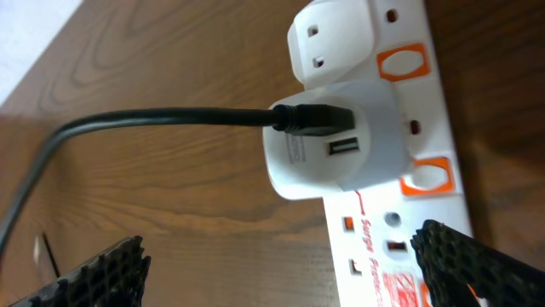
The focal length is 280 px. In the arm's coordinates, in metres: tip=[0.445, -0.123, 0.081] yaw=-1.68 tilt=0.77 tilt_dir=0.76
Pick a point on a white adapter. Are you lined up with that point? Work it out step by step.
White adapter: pixel (345, 161)
Spot straight below the gripper: (341, 222)
Gap right in the image ~ 0.016 m
Gap up in the image ~ 0.032 m
Image right, in the arm's axes = (cos(yaw), sin(yaw)) = (cos(-1.68), sin(-1.68)) = (-0.109, -0.994)
Image up, in the arm's axes = (-sin(yaw), cos(yaw)) = (0.994, -0.109)
Move = gap right * image right + gap up * image up = 0.016 * (-0.109, -0.994) + 0.032 * (0.994, -0.109) = (0.030, -0.019) m
New position = tip + move = (0.445, -0.123) + (0.030, -0.019) = (0.475, -0.142) m
Length of the move = sqrt(0.030**2 + (-0.019)**2) = 0.036 m
Lined up (within 0.02 m)? 0.036 >= 0.02, so no
